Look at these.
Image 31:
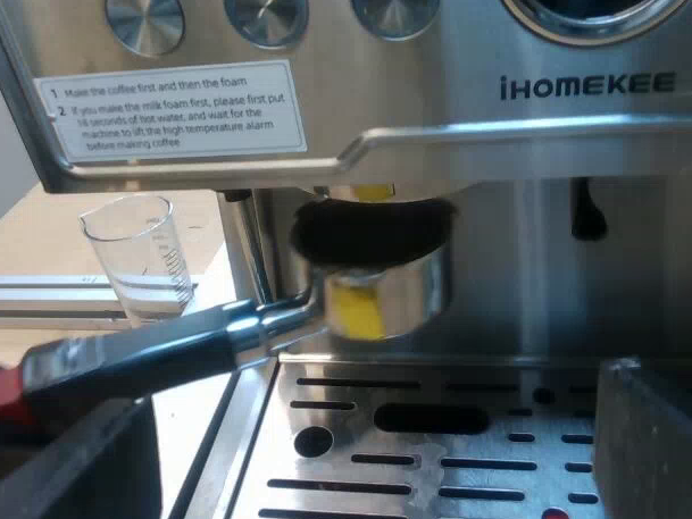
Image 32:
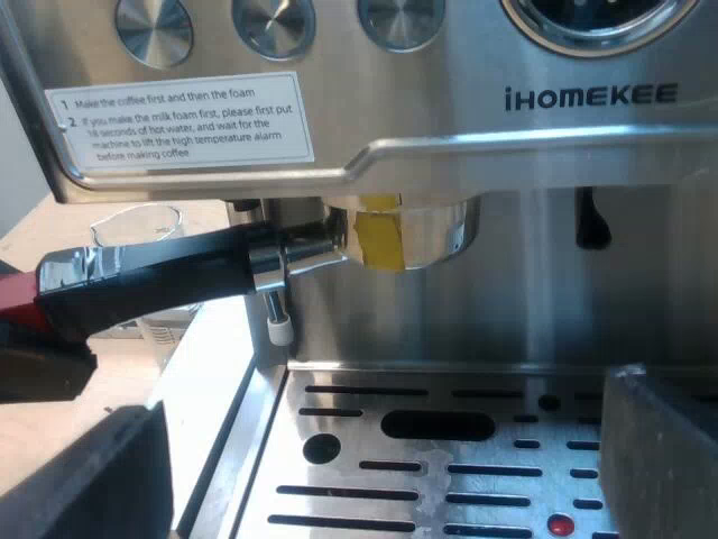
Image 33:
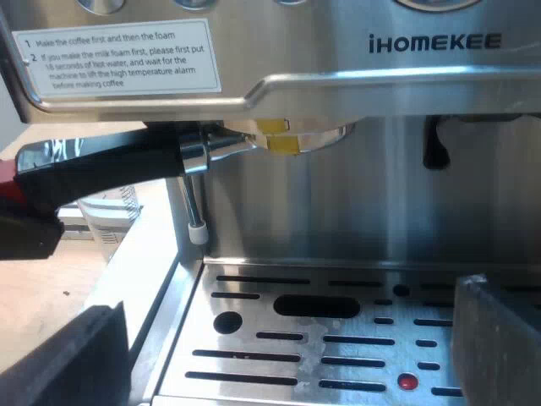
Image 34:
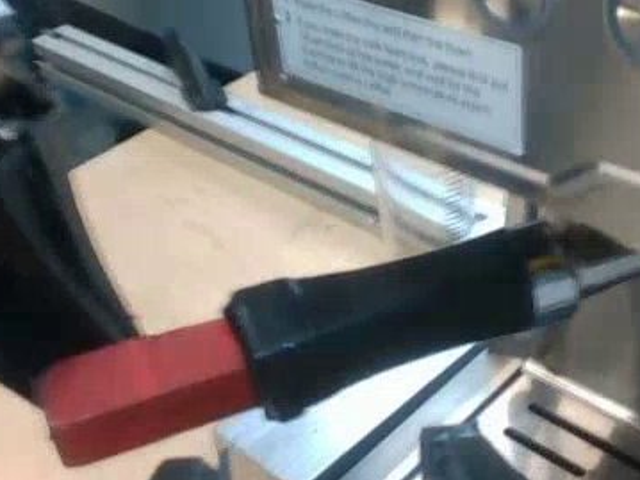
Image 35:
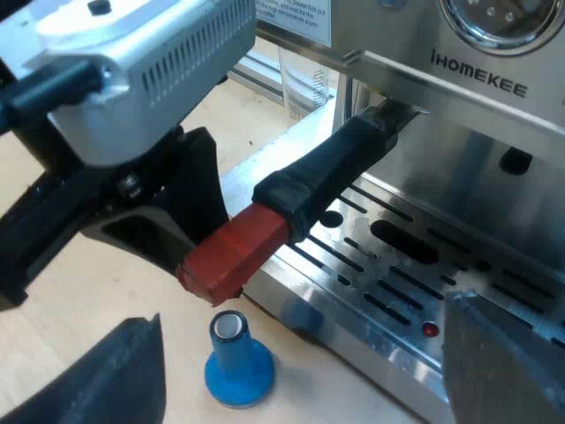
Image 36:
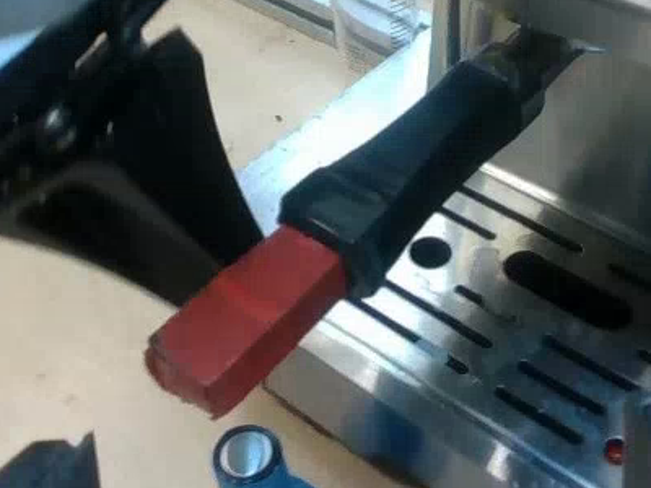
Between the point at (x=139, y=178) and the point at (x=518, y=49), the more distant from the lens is the point at (x=518, y=49).
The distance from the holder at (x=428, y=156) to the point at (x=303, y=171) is 22 cm.
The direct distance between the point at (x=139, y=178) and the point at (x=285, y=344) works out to 5 cm.
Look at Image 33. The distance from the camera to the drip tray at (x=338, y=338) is 31 cm.
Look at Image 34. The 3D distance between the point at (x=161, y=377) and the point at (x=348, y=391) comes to 20 cm.
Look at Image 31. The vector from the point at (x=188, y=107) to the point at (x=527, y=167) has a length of 9 cm.
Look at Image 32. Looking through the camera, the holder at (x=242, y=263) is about 26 cm away.
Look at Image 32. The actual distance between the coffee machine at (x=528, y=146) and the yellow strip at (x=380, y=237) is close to 8 cm.
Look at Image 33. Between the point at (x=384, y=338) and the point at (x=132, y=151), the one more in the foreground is the point at (x=132, y=151).
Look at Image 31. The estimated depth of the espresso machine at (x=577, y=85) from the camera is 17 cm.
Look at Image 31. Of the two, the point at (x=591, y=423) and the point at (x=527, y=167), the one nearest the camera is the point at (x=527, y=167).
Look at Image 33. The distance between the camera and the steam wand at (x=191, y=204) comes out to 34 cm.
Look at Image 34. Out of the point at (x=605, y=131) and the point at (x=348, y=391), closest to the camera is the point at (x=605, y=131).
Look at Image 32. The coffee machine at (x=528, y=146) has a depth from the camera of 18 cm.
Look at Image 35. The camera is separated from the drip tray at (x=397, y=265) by 38 cm.
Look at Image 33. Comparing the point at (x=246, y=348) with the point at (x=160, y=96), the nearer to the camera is the point at (x=160, y=96).
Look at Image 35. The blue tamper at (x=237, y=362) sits 35 cm from the camera.
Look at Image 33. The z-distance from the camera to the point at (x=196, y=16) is 17 cm.
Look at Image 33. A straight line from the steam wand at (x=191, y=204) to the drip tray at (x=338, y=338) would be 13 cm long.
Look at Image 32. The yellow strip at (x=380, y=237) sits 25 cm from the camera.
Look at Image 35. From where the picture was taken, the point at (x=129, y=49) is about 12 cm away.
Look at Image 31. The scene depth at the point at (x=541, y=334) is 35 cm.
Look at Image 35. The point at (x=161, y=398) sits 11 cm from the camera.
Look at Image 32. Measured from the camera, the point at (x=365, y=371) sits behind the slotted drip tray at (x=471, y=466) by 6 cm.
